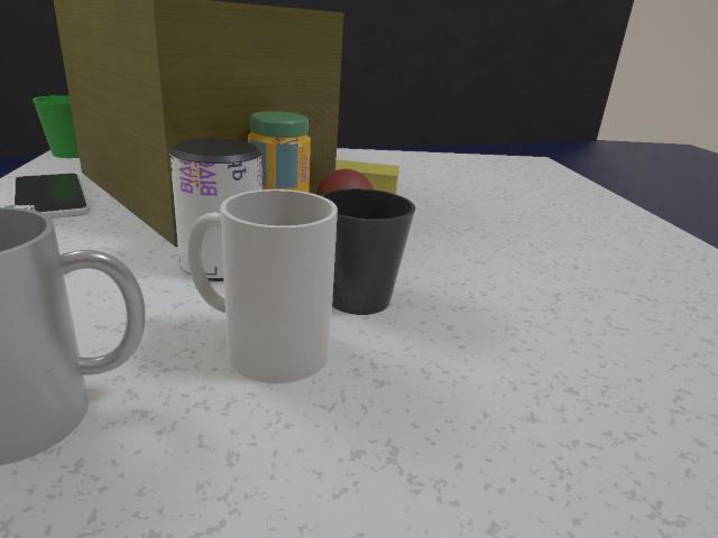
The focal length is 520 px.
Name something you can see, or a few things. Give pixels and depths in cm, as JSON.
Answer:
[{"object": "phone", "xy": [52, 194], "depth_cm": 59.5}, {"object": "mug", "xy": [273, 280], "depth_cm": 29.9}, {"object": "cup", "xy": [368, 248], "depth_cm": 38.1}]

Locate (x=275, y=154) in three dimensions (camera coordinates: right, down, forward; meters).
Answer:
(-0.078, -0.107, 0.479)

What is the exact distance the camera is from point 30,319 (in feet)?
0.793

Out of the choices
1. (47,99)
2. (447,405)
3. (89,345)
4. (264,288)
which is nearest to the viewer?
(264,288)

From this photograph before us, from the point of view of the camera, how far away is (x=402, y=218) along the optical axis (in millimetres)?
379

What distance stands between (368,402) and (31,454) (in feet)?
0.599

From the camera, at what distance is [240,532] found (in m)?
0.234

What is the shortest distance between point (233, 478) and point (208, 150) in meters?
0.262

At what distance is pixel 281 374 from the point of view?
1.077ft

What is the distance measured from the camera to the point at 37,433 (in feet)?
0.860

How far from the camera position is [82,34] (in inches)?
22.26

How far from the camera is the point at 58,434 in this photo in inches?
10.74

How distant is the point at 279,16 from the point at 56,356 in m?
0.376

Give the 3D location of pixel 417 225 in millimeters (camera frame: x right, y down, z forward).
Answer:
(70, -51, 611)

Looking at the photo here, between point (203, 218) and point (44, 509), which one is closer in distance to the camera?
point (44, 509)

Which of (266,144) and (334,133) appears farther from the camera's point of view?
(334,133)

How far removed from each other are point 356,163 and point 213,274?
0.312 m

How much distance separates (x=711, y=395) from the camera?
0.353m
